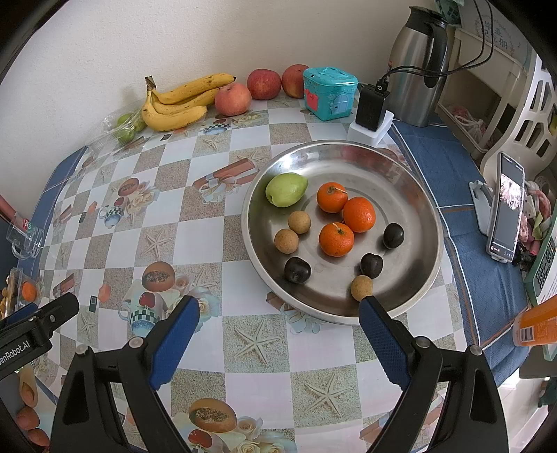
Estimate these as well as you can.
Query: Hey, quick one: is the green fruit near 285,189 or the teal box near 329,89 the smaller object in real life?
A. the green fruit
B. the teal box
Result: A. the green fruit
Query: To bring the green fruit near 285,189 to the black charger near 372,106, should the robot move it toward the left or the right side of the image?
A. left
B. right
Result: B. right
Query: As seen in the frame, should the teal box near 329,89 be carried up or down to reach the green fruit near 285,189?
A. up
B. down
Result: B. down
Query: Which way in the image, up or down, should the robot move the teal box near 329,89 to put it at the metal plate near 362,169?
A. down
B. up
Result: A. down
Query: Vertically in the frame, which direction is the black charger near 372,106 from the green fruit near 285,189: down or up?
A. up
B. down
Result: A. up
